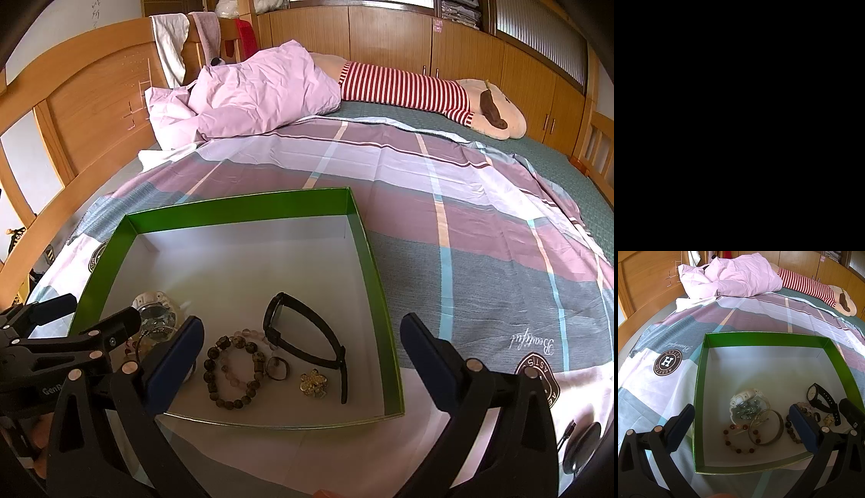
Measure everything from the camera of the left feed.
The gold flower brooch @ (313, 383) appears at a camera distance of 6 inches.
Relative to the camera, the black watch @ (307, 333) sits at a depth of 8 inches.
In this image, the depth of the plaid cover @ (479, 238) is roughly 10 inches.
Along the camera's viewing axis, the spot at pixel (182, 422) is 6 inches out.
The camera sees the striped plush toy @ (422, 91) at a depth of 26 inches.
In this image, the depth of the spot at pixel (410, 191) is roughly 13 inches.
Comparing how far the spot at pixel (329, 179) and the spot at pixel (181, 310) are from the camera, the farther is the spot at pixel (329, 179).
